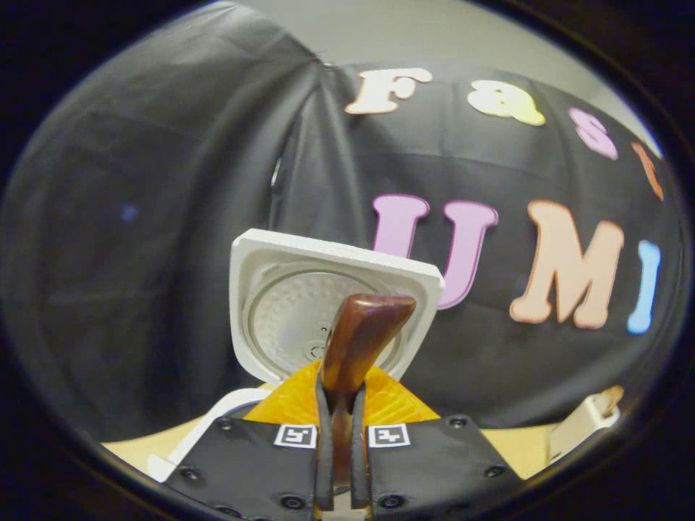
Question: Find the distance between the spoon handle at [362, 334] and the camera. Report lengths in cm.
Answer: 8.6 cm

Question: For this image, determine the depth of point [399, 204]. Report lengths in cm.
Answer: 55.7 cm

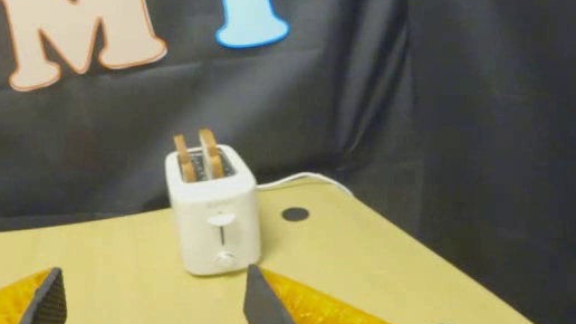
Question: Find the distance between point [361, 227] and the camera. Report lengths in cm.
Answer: 67.6 cm

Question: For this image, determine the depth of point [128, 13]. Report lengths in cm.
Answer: 65.4 cm

